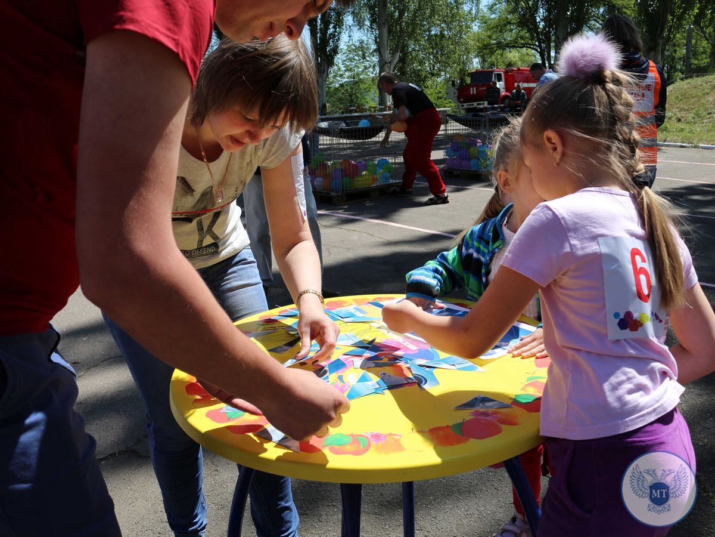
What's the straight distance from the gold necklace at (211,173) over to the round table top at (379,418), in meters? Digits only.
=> 0.94
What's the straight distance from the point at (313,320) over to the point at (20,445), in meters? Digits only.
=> 0.97
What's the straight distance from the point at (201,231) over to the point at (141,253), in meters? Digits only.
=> 1.24
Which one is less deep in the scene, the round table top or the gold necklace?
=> round table top
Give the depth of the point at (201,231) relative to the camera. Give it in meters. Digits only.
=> 2.73
